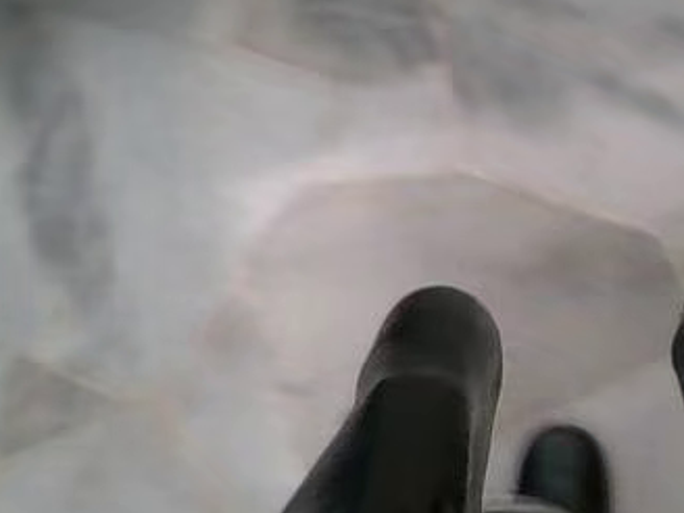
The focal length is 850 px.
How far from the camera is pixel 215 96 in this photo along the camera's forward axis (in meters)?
0.78

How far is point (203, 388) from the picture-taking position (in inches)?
28.72

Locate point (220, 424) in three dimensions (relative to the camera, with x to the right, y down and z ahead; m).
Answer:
(-0.099, 0.139, 0.719)

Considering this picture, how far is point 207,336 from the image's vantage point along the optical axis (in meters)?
0.73

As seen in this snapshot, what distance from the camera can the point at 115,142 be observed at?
82.3cm

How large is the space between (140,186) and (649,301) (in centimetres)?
46.3

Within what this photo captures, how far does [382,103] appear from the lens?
2.252ft

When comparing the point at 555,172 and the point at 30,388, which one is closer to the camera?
the point at 555,172

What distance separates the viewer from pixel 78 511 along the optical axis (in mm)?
781

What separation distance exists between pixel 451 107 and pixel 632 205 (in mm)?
161

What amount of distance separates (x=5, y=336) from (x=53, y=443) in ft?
0.38

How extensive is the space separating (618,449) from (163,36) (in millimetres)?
553

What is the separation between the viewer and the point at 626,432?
587 mm

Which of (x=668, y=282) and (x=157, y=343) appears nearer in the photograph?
(x=668, y=282)

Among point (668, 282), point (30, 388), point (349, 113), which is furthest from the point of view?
point (30, 388)

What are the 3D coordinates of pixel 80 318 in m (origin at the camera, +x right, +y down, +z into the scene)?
(-0.233, 0.056, 0.801)

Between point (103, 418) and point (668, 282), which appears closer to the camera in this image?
point (668, 282)

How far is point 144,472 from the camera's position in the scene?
749mm

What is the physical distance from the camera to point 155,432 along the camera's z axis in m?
0.75

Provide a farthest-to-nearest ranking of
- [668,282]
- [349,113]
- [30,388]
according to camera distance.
1. [30,388]
2. [349,113]
3. [668,282]

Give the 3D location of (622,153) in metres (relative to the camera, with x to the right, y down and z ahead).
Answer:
(0.206, -0.076, 0.605)

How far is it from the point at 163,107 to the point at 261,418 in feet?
1.00

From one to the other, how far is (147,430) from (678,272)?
46.0 cm
